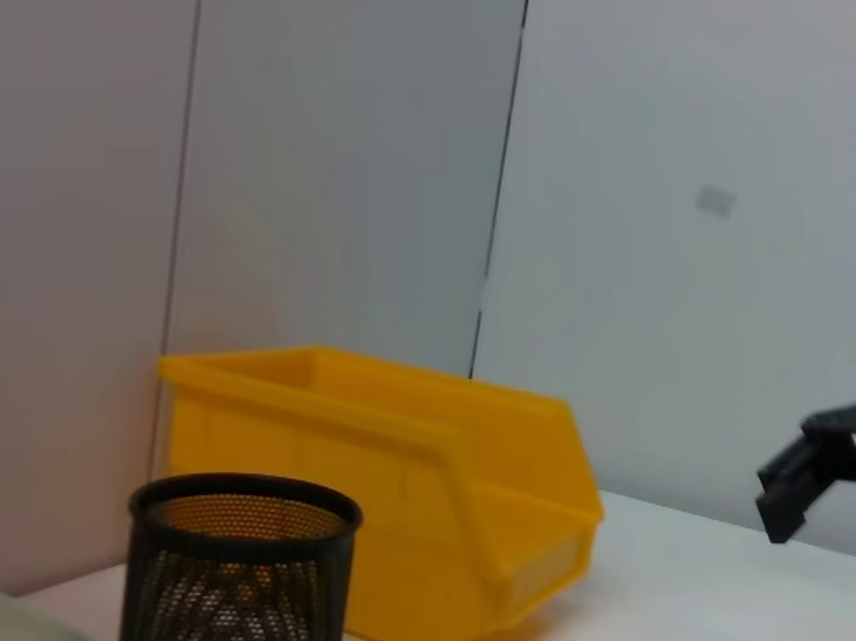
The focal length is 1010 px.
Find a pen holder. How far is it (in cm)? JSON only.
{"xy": [234, 621], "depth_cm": 34.4}
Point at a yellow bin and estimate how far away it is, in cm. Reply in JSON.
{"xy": [416, 497], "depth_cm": 48.7}
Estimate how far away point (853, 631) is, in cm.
63.8
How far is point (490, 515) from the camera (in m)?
0.609
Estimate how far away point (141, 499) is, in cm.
36.8
